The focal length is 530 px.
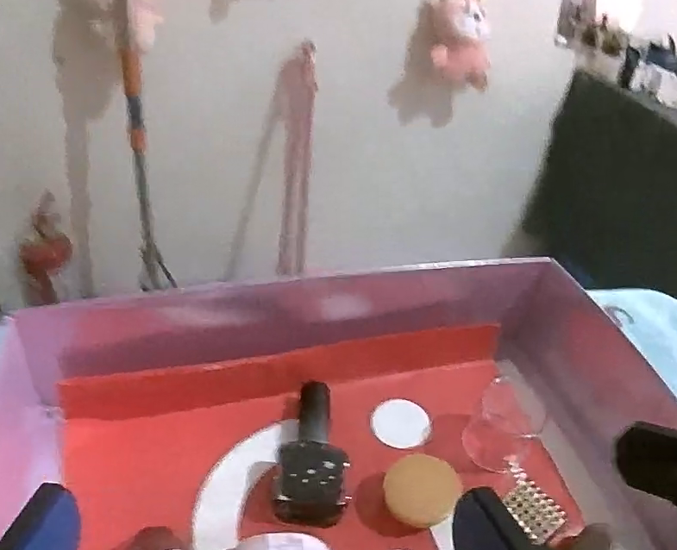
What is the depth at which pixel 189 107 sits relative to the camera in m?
1.11

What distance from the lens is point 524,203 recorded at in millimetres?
1561

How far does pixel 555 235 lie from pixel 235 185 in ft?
3.02

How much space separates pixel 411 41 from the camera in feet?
3.87

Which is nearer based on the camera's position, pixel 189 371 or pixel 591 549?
pixel 591 549

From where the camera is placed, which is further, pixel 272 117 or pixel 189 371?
pixel 272 117

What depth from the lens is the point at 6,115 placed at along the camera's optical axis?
3.200ft

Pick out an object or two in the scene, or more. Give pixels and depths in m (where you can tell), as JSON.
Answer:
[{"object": "black nail polish bottle", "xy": [311, 467], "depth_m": 0.225}, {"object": "pink box", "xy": [234, 303], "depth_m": 0.256}, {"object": "clear glass cup", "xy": [505, 424]}]

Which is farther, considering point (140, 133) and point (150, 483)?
point (140, 133)

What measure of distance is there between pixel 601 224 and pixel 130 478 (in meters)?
1.36

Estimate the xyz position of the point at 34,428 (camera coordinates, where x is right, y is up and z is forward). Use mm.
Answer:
(-146, -72, 218)

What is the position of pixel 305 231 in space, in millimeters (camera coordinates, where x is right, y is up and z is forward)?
(-83, 113, 1369)

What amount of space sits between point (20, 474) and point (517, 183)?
1.52 meters

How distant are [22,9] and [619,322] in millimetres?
1148

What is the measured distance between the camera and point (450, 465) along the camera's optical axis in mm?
258

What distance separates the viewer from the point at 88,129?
1067 millimetres

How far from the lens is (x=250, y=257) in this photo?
4.550 feet

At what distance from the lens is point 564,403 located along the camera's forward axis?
11.90 inches
